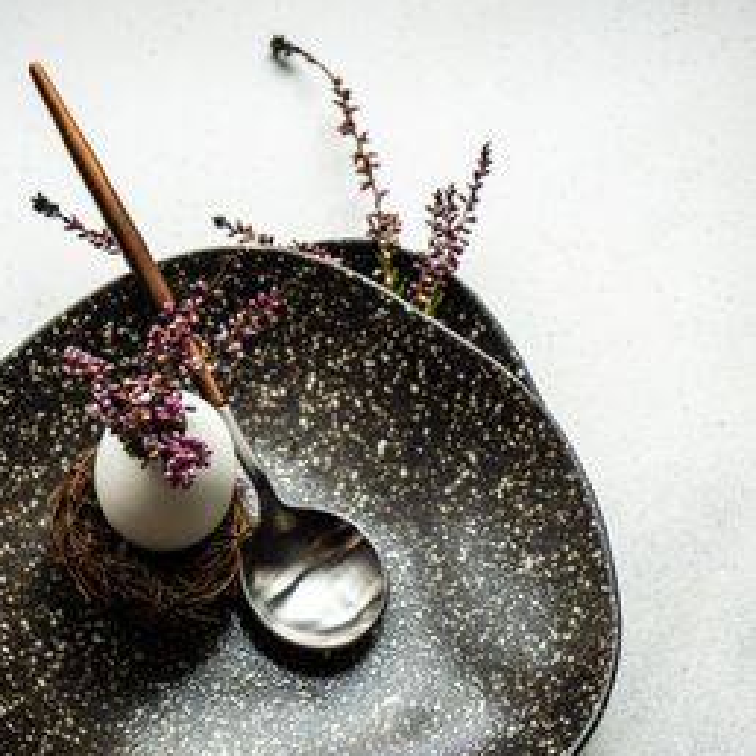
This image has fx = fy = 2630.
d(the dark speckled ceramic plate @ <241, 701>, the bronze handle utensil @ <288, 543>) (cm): 5.3
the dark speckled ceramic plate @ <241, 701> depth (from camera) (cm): 83.9
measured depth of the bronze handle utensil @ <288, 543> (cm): 84.0
